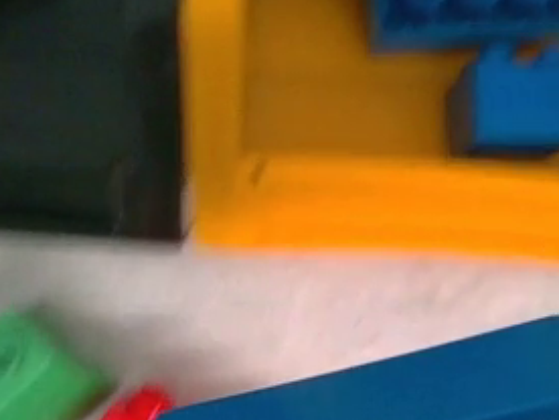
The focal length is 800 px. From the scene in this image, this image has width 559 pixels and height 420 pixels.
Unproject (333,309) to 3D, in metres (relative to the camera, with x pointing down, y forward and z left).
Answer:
(0.028, 0.224, -0.015)

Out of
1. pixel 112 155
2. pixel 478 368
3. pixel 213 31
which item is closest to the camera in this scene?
pixel 478 368

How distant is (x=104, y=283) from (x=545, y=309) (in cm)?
12.5

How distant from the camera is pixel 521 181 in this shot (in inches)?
7.13

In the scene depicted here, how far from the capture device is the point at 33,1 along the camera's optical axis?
225 millimetres

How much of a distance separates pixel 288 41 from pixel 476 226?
0.249 feet

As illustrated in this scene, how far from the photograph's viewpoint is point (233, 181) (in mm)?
176

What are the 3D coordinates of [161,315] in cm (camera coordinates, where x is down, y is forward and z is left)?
(2.9, 22.2, 3.1)

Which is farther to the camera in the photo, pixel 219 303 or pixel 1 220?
pixel 219 303

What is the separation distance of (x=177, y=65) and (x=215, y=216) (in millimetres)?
40

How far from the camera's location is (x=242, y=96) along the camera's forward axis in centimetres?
18.0

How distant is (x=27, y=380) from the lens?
0.624 feet

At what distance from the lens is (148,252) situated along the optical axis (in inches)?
8.77

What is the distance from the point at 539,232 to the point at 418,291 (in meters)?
0.046

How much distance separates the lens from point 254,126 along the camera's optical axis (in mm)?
221

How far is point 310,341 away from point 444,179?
0.221ft

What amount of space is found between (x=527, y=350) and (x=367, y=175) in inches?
4.05

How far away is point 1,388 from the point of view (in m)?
0.190

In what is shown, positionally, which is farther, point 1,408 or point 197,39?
point 1,408

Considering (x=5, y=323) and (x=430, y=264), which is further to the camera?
(x=430, y=264)

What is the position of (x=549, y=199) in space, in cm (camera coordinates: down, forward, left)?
(-0.2, 18.4, -6.5)

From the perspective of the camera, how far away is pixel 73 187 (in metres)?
0.182

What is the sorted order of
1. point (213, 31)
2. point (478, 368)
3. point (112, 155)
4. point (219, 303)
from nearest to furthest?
point (478, 368), point (213, 31), point (112, 155), point (219, 303)
